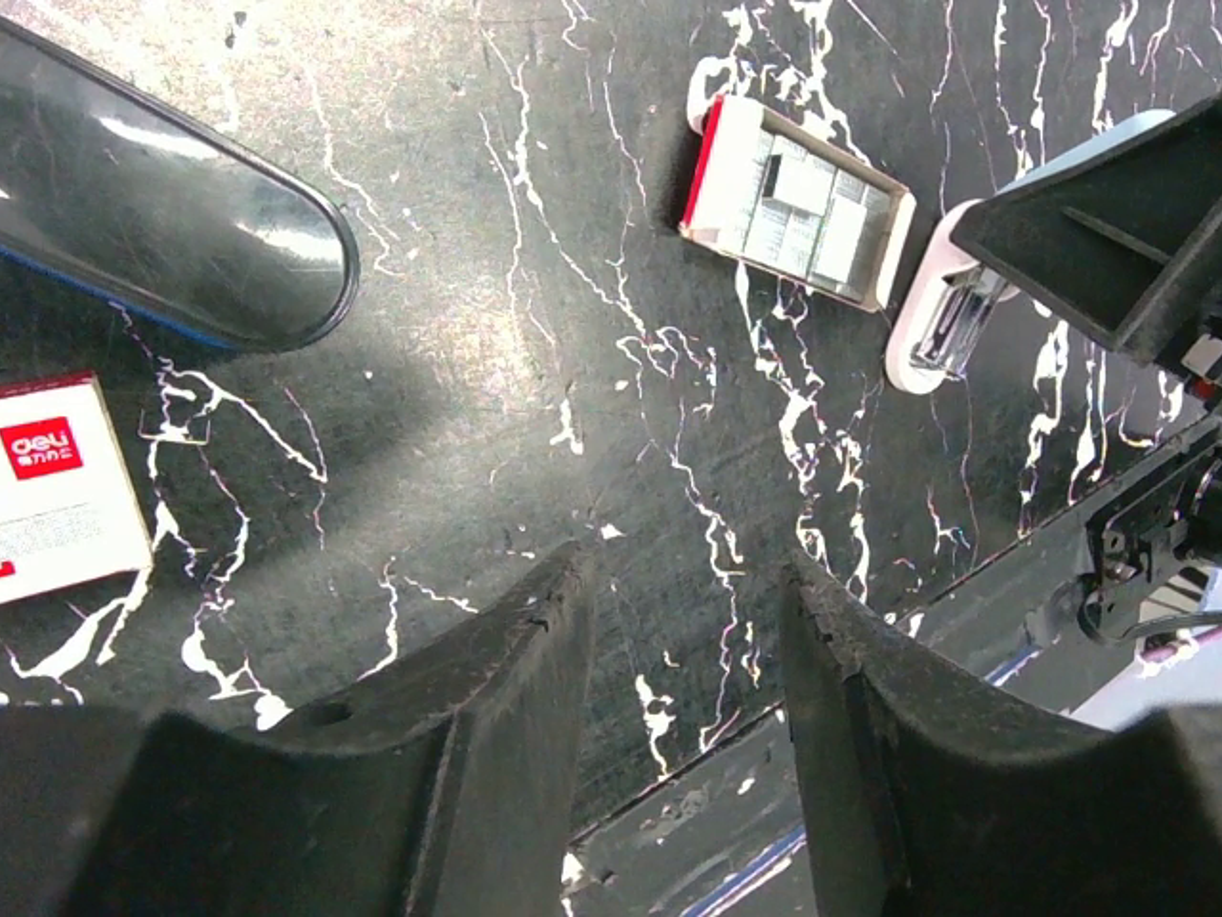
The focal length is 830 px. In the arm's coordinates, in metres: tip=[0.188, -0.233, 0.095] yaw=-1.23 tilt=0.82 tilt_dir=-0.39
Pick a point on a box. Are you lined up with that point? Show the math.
Box: at (21, 516)
Where the gripper would land if it went straight down: (496, 456)
Gap right in the picture ≈ -0.097 m
Gap up in the picture ≈ 0.008 m, after correcting for the viewing angle (in raw pixels, the point is below the landing spot)
Picture right, in the arm's axes = (cos(yaw), sin(yaw)) = (cos(-1.23), sin(-1.23)) = (0.334, -0.942)
Picture up, in the arm's axes = (-sin(yaw), cos(yaw)) = (0.942, 0.334)
Move = gap right × picture right + gap up × picture up = -0.097 × (0.334, -0.942) + 0.008 × (0.942, 0.334) = (-0.025, 0.094) m
Target = tip + move = (0.188, -0.233) + (-0.025, 0.094) = (0.163, -0.139) m
Distance to move = √((-0.025)² + 0.094²) = 0.097 m
Lined up (within 0.02 m)? 0.097 ≥ 0.02, so no
